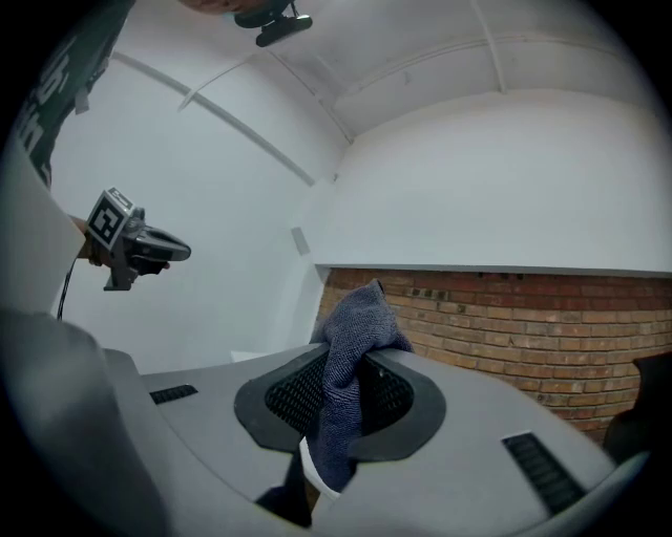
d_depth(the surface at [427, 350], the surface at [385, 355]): 55.8 centimeters
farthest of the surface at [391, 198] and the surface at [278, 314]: The surface at [278, 314]
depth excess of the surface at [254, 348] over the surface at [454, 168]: 28.2 centimeters
